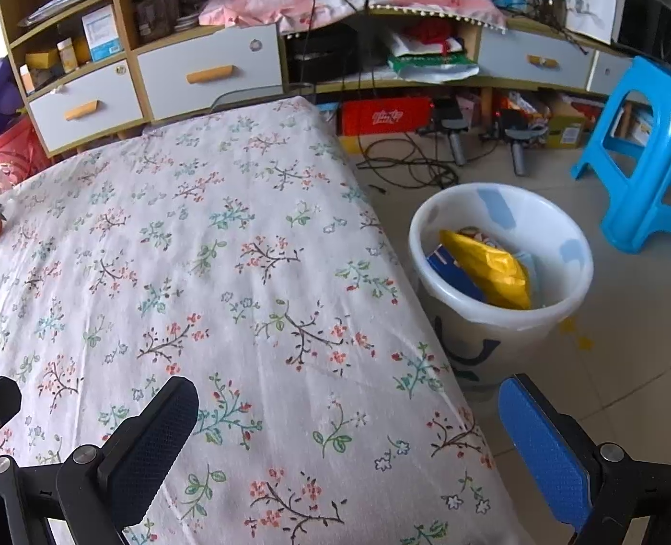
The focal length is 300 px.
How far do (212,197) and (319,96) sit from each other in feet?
2.091

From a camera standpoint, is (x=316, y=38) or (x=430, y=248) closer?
(x=430, y=248)

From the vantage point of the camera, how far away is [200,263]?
287mm

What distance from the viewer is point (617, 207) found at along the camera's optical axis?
58.5 centimetres

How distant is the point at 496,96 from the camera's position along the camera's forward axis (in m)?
0.855

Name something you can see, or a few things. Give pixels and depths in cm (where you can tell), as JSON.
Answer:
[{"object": "dark blue packet", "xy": [449, 274], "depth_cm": 29.3}, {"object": "yellow wrapper", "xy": [492, 269], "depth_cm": 30.9}, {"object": "blue plastic stool", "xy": [655, 154]}, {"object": "white bin", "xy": [569, 293], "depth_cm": 26.8}, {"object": "broad desk", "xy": [502, 513], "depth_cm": 13.8}]

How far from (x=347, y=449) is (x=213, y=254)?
20.6 centimetres

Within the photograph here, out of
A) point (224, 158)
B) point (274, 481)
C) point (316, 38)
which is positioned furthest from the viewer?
point (316, 38)

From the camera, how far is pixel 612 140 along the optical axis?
65.8cm

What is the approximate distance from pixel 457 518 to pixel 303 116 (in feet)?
1.558

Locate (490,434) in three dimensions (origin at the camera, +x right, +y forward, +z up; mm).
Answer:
(232, 420, -246)

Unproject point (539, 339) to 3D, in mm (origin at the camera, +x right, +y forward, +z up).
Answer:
(196, 273, -66)

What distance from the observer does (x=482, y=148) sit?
88.9 cm

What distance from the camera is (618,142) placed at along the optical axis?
0.663m

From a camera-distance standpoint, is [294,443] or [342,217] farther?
[342,217]

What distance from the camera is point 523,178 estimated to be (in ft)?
2.600

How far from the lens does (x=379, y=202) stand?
0.753 metres

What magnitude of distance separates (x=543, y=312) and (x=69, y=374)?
40.9 cm
